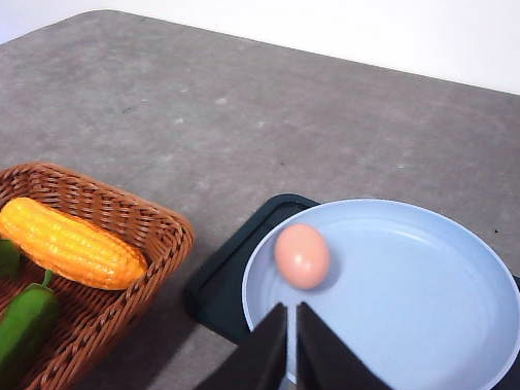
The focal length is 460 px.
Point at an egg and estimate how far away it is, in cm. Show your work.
Pixel: (303, 257)
Endpoints: (280, 233), (325, 278)
Size in the image = √((325 - 280)² + (278 - 233)²) = 64 px
Actual size ≈ 4.9 cm
Depth = focal length · actual size / size in the image = 460 · 4.9 / 64 = 35.2 cm
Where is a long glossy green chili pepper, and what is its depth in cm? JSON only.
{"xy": [9, 352], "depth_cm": 29.1}
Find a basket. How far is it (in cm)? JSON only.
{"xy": [92, 200], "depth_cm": 38.7}
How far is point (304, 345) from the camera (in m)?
0.10
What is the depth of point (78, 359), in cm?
26.6
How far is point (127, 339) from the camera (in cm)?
34.5
